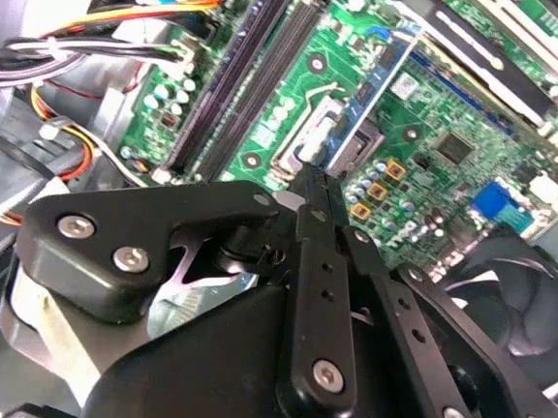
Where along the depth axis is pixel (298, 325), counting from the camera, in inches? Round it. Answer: 3in
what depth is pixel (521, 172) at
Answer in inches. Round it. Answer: 10in
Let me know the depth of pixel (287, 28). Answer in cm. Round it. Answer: 22cm
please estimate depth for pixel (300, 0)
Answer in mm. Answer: 212mm
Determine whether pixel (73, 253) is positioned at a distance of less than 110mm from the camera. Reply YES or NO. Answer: YES
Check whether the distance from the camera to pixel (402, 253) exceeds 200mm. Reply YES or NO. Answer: YES
